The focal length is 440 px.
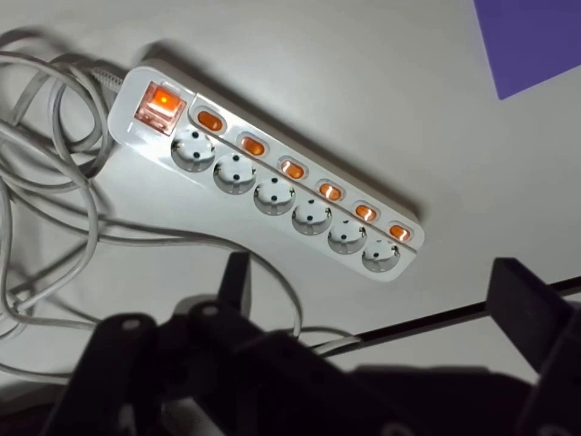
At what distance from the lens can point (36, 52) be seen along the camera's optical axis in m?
0.385

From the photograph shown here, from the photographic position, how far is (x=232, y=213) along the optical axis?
462 millimetres

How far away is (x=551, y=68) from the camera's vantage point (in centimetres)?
40.2

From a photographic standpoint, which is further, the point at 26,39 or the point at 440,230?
the point at 440,230

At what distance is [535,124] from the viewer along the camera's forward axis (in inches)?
16.86

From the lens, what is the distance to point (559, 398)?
0.254 feet

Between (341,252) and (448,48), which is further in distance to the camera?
(341,252)

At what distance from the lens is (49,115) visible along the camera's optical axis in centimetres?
40.3

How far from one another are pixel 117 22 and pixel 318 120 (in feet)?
0.629

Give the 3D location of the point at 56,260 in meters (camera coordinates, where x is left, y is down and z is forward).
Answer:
(0.253, 0.046, 0.480)

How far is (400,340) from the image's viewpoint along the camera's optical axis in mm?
552

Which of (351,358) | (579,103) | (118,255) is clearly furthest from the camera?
(351,358)

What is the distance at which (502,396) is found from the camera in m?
0.089

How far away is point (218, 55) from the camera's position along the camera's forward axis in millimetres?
389

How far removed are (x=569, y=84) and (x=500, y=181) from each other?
0.348 ft

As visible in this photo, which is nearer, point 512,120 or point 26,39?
point 26,39

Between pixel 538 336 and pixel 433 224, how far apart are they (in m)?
0.357

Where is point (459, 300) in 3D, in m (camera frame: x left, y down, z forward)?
(-0.201, 0.098, 0.530)

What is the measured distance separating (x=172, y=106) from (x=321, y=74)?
0.442ft

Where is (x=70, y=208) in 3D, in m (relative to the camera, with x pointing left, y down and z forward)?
(0.225, -0.010, 0.453)

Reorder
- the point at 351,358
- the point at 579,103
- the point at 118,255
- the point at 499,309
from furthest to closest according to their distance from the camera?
1. the point at 351,358
2. the point at 118,255
3. the point at 579,103
4. the point at 499,309

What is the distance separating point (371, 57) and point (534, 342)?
12.45 inches

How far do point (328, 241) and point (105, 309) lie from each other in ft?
0.902
